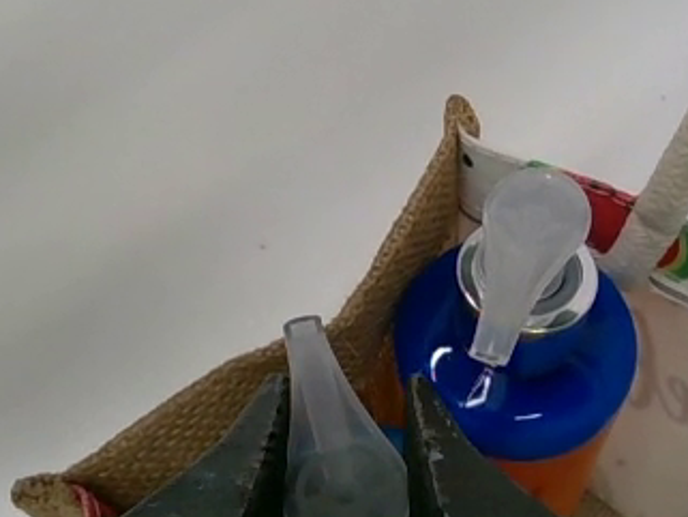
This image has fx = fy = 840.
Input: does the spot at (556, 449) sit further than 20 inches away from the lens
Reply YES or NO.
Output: NO
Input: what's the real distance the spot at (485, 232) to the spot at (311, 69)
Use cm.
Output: I get 30.3 centimeters.
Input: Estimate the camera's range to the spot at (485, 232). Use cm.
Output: Maybe 15.2 centimeters.
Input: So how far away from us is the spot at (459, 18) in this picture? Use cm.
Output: Looks like 45.0 centimeters.
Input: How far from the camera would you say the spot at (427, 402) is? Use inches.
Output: About 5.2 inches from the camera.
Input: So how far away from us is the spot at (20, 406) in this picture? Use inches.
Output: 13.5 inches or so.
